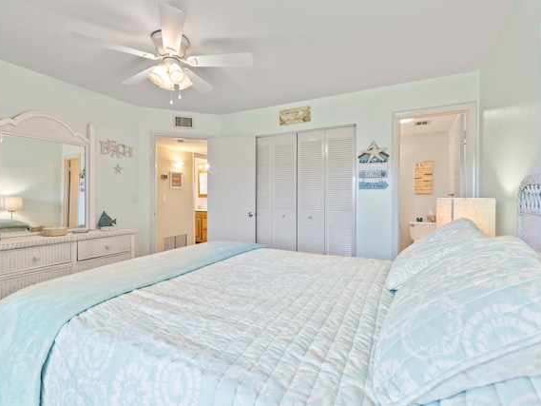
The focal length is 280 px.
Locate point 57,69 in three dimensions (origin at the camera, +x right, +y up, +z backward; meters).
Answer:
(-2.00, 1.25, -2.52)

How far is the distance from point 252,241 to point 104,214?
1859mm

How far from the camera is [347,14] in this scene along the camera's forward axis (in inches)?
72.9

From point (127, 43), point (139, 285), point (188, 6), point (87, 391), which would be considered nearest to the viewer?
point (87, 391)

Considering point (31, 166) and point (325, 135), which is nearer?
point (31, 166)

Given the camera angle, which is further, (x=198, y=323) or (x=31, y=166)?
(x=31, y=166)

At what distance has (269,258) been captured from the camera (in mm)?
2015

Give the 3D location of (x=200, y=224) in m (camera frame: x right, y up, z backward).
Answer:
(-1.77, -0.55, -6.86)

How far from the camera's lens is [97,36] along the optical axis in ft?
6.66

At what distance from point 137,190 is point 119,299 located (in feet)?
8.96

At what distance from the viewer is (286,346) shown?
0.85 m

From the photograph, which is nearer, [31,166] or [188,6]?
[188,6]

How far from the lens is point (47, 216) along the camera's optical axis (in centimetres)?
266

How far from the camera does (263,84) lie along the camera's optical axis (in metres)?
2.96

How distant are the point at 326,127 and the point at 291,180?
0.79 meters

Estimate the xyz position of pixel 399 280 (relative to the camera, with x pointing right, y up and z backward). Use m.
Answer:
(0.59, -0.35, -1.29)

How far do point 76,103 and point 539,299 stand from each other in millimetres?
3755

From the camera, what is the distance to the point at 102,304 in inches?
43.5

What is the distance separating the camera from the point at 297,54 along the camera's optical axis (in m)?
2.35

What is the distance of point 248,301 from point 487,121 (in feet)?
8.40

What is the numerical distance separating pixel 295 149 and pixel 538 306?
3.26 meters

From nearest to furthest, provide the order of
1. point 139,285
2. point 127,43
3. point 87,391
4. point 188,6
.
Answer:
point 87,391, point 139,285, point 188,6, point 127,43

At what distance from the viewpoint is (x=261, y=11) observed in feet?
5.86
